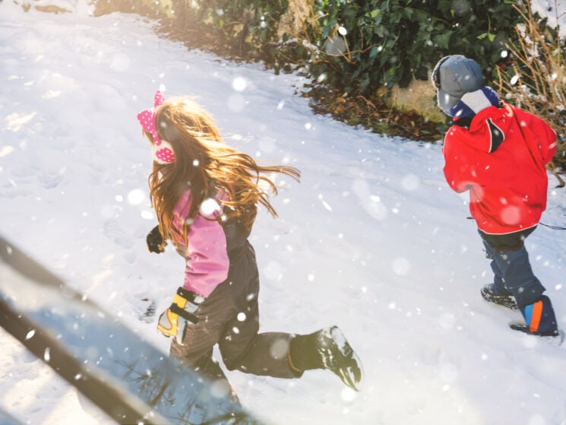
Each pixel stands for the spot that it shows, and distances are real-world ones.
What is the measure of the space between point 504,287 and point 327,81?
414 centimetres

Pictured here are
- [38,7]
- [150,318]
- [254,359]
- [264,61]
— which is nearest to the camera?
[254,359]

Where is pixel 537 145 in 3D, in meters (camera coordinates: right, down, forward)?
(1.32, -0.35, 2.35)

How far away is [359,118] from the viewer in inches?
218

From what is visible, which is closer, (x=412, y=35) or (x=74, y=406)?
(x=74, y=406)

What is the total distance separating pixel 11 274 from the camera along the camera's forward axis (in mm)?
3075

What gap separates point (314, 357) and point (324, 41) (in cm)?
471

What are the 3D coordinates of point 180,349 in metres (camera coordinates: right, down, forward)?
(-0.49, 0.65, 2.13)

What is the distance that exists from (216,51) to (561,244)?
6.13 m

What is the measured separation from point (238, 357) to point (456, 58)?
6.20 ft

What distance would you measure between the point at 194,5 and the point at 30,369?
301 inches

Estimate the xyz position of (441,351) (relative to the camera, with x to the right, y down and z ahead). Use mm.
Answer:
(923, 809, 2631)

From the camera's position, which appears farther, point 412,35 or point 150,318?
point 412,35

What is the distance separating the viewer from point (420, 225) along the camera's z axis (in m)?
3.76

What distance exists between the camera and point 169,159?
6.31 feet

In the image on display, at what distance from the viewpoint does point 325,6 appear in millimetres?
5722

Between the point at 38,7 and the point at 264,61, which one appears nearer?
the point at 264,61

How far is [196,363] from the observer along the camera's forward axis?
85.9 inches

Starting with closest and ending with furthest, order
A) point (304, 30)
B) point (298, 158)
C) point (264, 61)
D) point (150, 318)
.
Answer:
point (150, 318) < point (298, 158) < point (304, 30) < point (264, 61)

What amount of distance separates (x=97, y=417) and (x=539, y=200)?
2.52 m

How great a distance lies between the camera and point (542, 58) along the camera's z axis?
461 cm

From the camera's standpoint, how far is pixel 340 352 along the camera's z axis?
82.4 inches

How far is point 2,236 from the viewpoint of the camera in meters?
3.36
